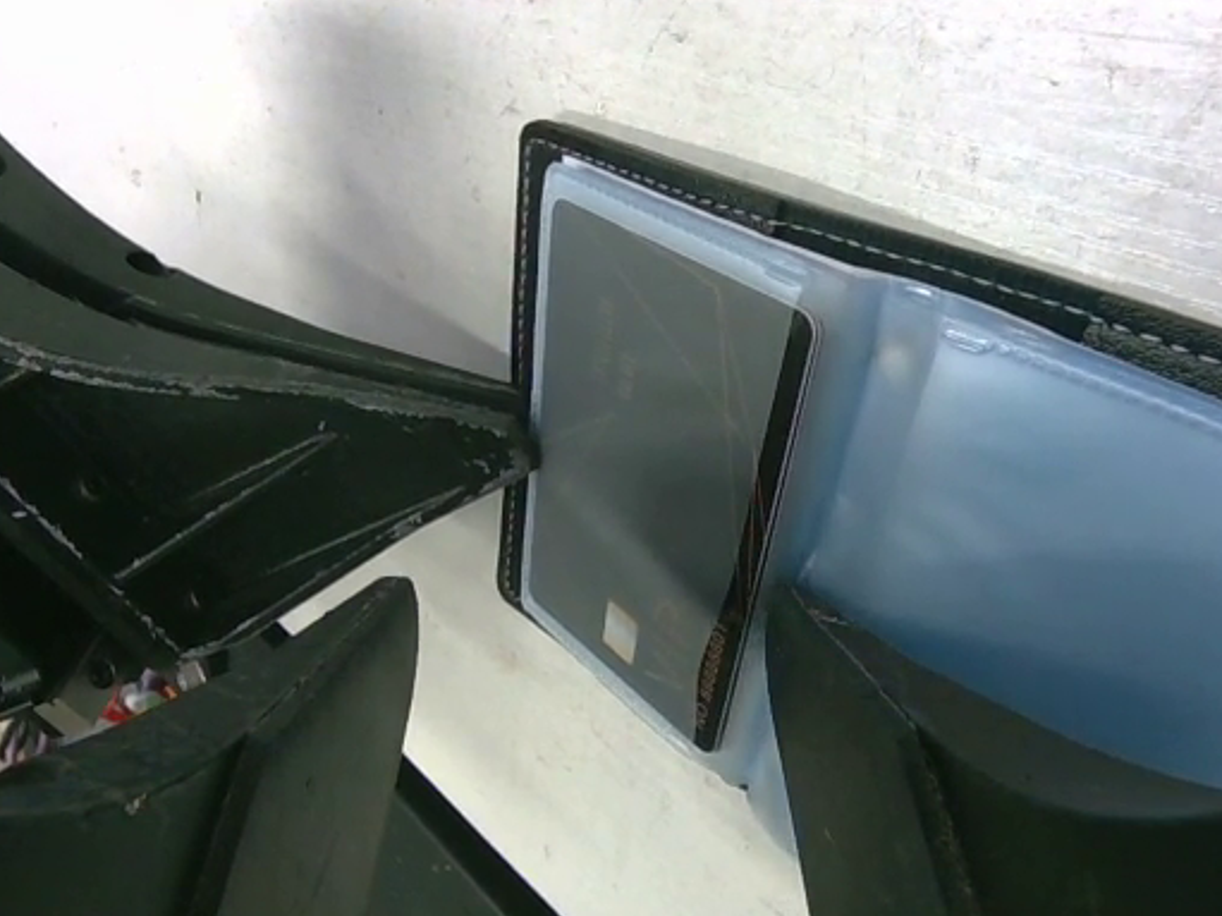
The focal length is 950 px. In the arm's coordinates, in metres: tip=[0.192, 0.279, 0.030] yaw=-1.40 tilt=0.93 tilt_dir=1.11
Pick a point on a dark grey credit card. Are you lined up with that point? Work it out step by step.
Dark grey credit card: at (651, 453)
Where the gripper would land if it went straight down: (677, 563)
Offset right in the image ≈ -0.007 m
Offset up in the image ≈ 0.018 m
Image right, in the arm's axes = (cos(yaw), sin(yaw)) = (cos(-1.40), sin(-1.40)) = (0.170, -0.985)
Image up, in the arm's axes = (-sin(yaw), cos(yaw)) = (0.985, 0.170)
Move = offset right × image right + offset up × image up = -0.007 × (0.170, -0.985) + 0.018 × (0.985, 0.170) = (0.017, 0.010) m
New position = tip + move = (0.192, 0.279) + (0.017, 0.010) = (0.209, 0.289) m
Distance to move = √(0.017² + 0.010²) = 0.01972 m
Lined up (within 0.02 m)? 0.01972 < 0.02, so yes
